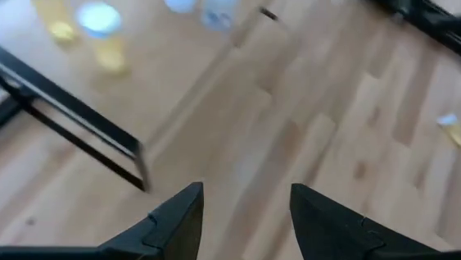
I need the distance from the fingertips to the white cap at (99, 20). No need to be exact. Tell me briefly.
roughly 176 millimetres
